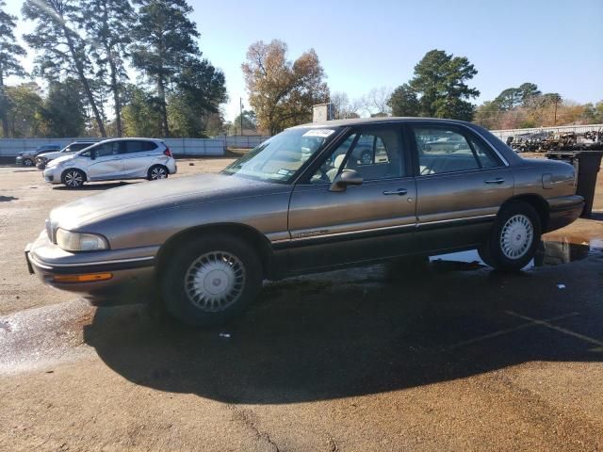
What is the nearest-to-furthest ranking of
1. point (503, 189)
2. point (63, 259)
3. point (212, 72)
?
1. point (63, 259)
2. point (503, 189)
3. point (212, 72)

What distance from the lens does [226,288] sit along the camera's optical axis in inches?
151

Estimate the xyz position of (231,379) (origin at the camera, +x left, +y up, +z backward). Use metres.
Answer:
(0.47, -1.02, -3.03)

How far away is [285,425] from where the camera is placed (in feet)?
8.35

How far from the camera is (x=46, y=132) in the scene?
1906 inches

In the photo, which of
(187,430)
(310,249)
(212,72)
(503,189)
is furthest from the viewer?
(212,72)

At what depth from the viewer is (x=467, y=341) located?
3.54 meters

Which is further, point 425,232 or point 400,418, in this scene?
point 425,232

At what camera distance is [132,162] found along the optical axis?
15656mm

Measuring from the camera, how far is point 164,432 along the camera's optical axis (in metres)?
2.49

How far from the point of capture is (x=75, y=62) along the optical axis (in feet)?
149

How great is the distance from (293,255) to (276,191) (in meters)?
0.58

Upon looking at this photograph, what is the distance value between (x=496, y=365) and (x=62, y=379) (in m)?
2.97

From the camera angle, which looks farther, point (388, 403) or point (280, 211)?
point (280, 211)

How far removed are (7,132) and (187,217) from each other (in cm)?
5429

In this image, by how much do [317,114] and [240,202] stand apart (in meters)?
9.88

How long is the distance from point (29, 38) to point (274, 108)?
26.5 meters

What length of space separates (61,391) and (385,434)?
80.6 inches

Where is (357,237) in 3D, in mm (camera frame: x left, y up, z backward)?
(-513, -108, -4184)

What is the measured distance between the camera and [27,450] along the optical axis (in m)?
2.35

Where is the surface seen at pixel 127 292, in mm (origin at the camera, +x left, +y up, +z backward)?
(1338, -511, -3518)

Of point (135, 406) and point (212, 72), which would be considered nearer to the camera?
point (135, 406)

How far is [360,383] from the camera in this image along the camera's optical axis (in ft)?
9.73
